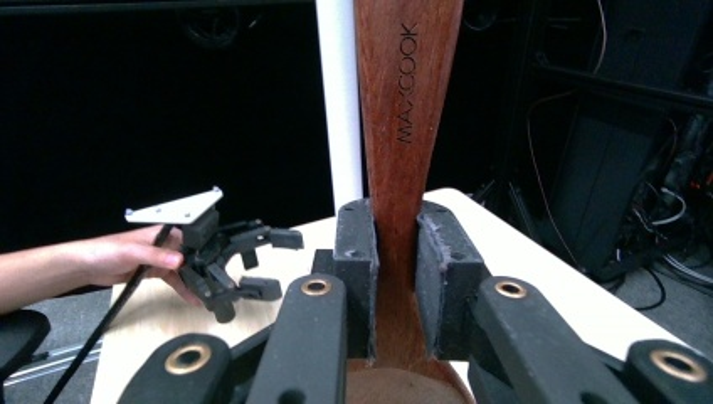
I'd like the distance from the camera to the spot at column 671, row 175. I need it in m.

1.24

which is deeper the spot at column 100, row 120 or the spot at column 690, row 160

spot at column 690, row 160

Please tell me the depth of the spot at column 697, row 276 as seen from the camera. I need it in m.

1.28

